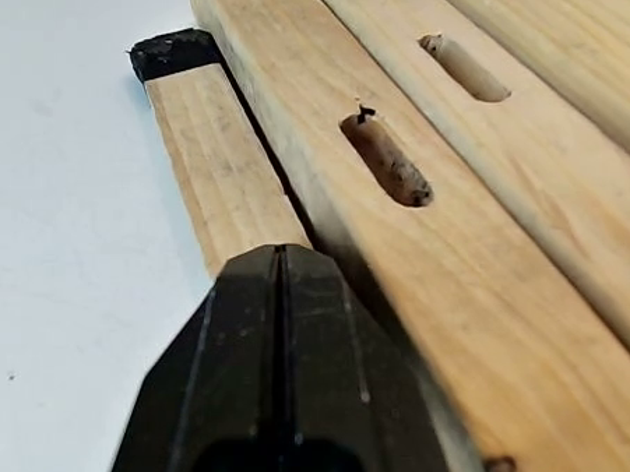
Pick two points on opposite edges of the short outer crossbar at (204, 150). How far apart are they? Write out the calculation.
Real span ≈ 2.6 cm
Edges: (170, 163), (258, 131)
Span in pixels = √((258 - 170)² + (163 - 131)²) = 94 px
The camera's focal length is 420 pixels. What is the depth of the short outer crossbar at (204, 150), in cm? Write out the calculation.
Depth = focal length · real span / span in pixels = 420 · 2.6 / 94 = 11.6 cm
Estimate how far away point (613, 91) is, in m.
0.103
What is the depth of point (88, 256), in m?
0.109
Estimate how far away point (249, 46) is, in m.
0.123
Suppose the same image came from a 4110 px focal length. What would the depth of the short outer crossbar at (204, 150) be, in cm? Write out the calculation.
Depth = focal length · real span / span in pixels = 4110 · 2.6 / 94 = 113.7 cm
